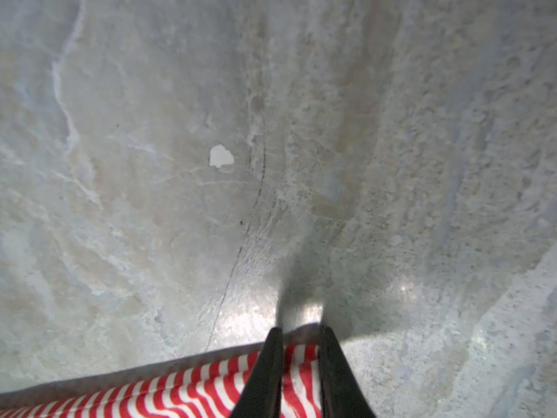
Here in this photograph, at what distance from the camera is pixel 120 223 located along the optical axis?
0.099m

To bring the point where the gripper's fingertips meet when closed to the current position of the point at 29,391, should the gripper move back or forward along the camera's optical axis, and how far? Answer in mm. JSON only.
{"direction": "forward", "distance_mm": 45}

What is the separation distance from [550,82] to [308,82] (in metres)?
0.069

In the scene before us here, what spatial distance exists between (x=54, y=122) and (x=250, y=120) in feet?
0.243

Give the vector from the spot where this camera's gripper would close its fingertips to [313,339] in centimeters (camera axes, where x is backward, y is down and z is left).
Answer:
(-0.3, 0.1, -0.8)

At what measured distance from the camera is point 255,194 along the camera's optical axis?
86 mm

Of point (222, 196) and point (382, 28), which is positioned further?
point (222, 196)

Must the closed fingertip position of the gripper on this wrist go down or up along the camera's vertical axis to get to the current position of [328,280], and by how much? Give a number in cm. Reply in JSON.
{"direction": "up", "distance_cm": 2.4}

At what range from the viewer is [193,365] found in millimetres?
114

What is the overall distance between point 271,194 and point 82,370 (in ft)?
0.440

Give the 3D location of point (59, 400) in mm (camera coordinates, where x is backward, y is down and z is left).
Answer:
(-138, 98, 120)

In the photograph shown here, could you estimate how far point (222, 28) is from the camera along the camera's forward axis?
7.4 cm

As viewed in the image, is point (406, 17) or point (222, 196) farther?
point (222, 196)

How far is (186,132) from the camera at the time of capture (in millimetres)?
84

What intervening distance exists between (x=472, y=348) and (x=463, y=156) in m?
0.071

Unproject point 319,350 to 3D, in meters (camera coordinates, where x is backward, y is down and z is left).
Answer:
(-0.091, 0.052, -0.016)

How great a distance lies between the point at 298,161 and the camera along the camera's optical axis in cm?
8.0

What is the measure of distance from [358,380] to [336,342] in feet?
0.116

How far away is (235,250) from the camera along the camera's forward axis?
0.307ft

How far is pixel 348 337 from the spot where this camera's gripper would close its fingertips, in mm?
22

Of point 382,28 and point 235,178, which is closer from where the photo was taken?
point 382,28

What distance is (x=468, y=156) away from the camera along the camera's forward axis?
0.230ft

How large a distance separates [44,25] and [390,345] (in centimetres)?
16.4

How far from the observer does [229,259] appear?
3.75 inches

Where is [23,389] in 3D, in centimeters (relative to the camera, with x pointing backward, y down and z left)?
(-14.0, 9.3, 14.0)
